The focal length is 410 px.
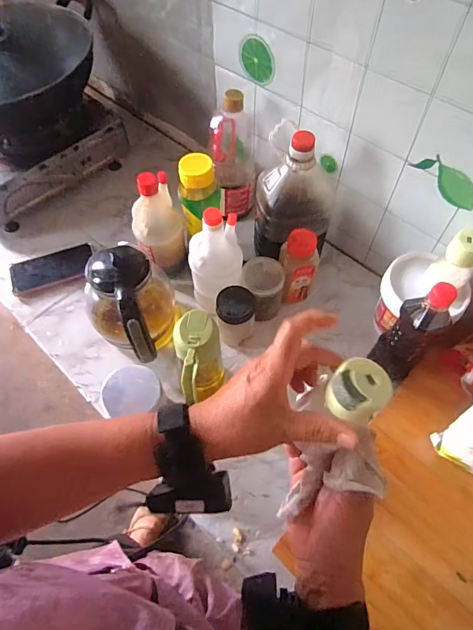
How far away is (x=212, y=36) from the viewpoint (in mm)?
729

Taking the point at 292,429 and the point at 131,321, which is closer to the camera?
the point at 292,429

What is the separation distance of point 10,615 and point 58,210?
859 mm

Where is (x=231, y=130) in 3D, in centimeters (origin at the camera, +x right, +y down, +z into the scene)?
(-1.0, -35.3, 78.3)

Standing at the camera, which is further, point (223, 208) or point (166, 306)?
point (223, 208)

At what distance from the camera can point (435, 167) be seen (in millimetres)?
599

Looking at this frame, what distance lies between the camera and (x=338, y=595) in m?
0.342

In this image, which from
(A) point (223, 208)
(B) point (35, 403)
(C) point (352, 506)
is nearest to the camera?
(C) point (352, 506)

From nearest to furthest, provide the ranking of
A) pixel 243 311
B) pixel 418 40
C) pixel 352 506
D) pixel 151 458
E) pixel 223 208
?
1. pixel 151 458
2. pixel 352 506
3. pixel 418 40
4. pixel 243 311
5. pixel 223 208

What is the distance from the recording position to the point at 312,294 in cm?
81.5

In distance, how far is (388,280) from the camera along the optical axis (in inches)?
26.72

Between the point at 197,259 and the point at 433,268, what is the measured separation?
37.1cm

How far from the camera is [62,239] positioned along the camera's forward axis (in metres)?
0.859

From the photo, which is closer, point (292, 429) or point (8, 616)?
point (8, 616)

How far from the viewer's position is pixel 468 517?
58.9cm

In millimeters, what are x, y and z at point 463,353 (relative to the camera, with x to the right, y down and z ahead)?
(376, 63, 681)

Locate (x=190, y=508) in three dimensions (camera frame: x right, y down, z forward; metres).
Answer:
(-0.040, 0.166, 0.350)

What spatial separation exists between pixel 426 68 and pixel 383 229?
0.923ft

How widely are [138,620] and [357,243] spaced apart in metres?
0.735

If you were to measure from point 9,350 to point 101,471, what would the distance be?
4.815 feet

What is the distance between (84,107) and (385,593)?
105.3 centimetres

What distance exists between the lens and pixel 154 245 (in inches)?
28.32

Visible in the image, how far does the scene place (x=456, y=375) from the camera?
68.5 cm
